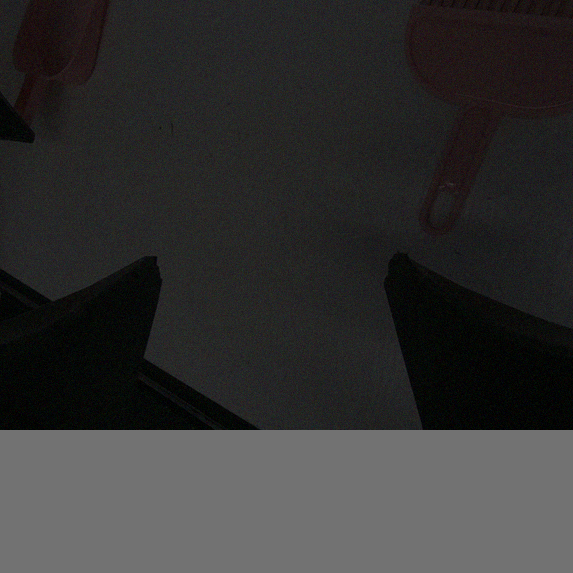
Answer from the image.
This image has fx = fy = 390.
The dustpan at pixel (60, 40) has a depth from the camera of 0.458 meters.
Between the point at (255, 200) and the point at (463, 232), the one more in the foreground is the point at (463, 232).
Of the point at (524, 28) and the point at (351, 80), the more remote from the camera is the point at (351, 80).
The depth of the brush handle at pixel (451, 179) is 0.241 meters.
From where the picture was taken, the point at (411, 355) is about 0.124 meters away.
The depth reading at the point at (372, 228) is 0.267 meters.
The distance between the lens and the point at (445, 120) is 0.243 meters.
